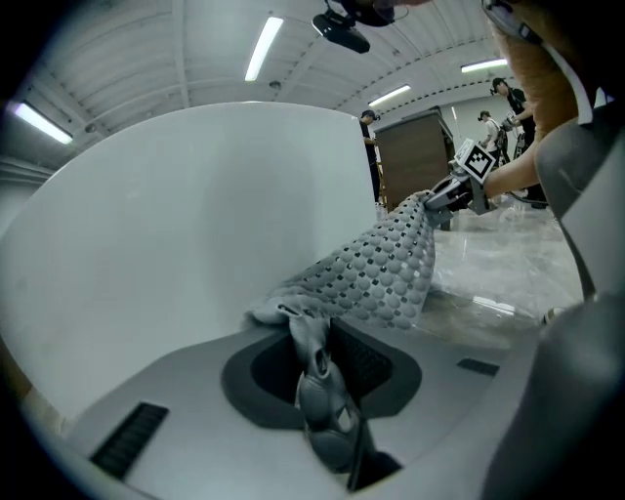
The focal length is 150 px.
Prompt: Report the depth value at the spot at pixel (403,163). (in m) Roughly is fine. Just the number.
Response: 0.85

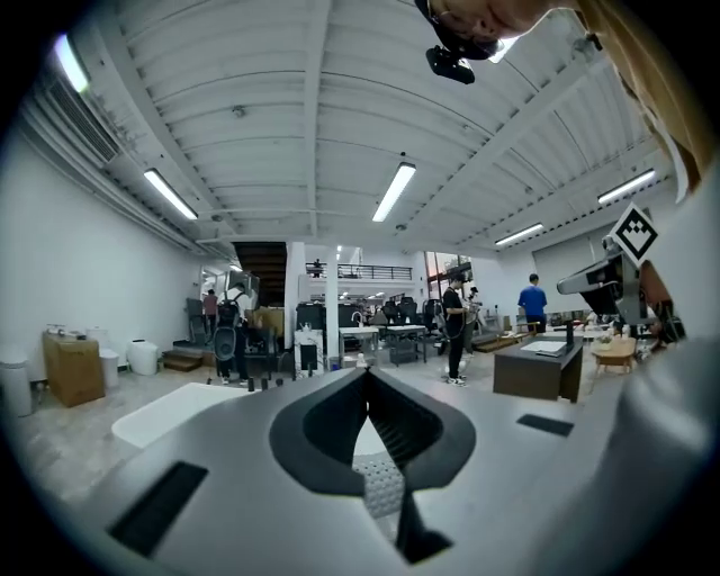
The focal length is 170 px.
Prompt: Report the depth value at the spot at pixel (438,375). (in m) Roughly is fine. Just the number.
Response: 2.47

